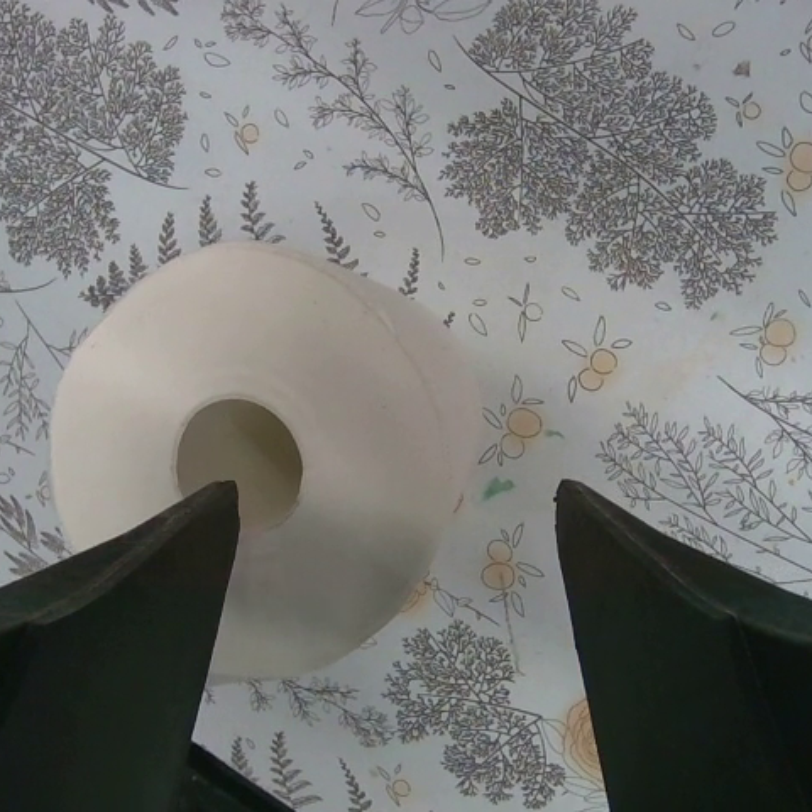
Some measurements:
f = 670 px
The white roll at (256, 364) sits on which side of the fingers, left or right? Left
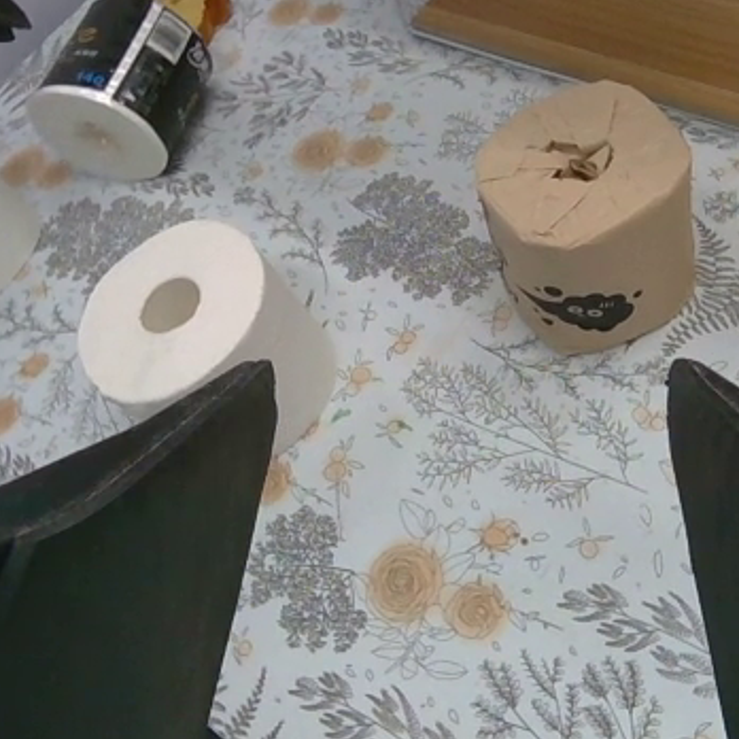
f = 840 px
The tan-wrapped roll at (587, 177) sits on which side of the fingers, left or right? Right
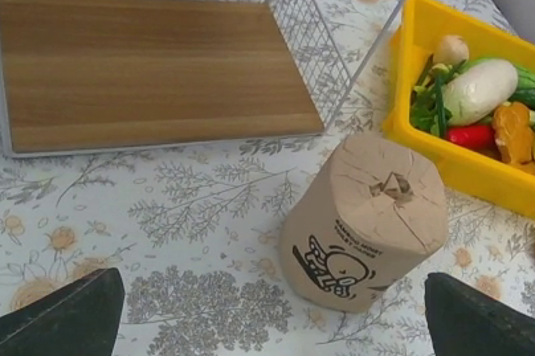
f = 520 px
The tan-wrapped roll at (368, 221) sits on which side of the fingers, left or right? Right
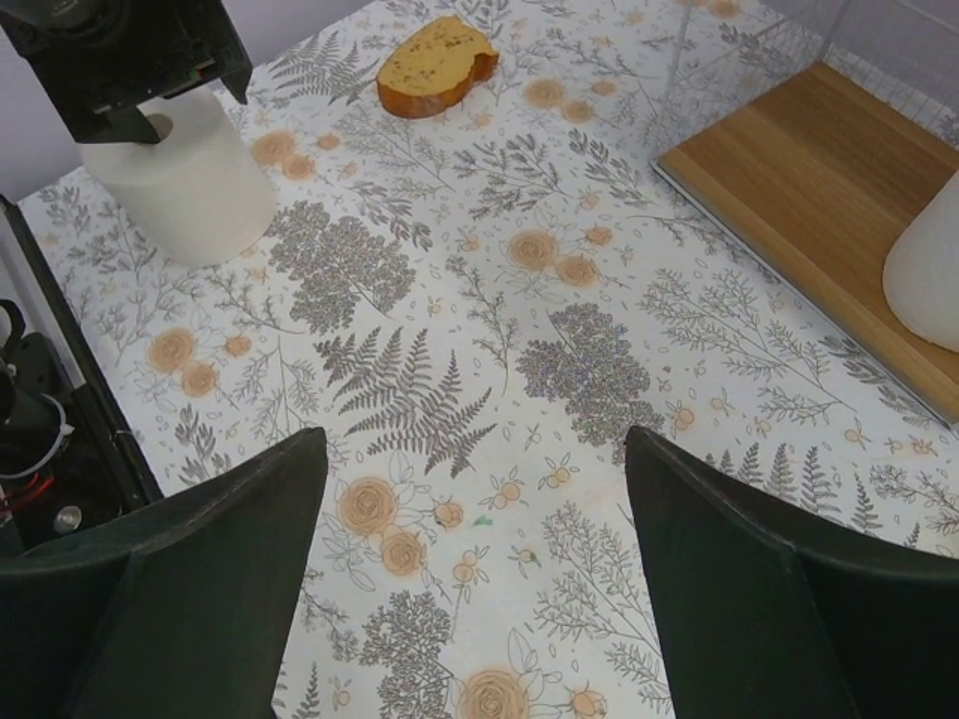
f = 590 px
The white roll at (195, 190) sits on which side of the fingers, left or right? Left
